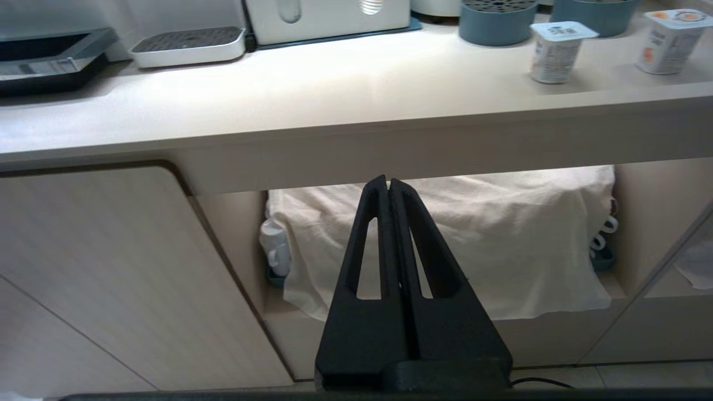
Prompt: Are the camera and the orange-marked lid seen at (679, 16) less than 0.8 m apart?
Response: Yes

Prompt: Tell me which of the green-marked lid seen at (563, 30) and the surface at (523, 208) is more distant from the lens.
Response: surface at (523, 208)

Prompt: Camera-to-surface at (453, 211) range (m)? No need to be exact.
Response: 0.77

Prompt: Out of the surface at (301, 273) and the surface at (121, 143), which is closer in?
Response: surface at (121, 143)

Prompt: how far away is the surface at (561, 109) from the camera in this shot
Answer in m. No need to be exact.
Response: 0.44

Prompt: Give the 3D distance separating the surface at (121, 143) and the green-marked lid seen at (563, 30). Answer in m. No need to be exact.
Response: 0.58

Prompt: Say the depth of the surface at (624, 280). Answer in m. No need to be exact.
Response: 0.79

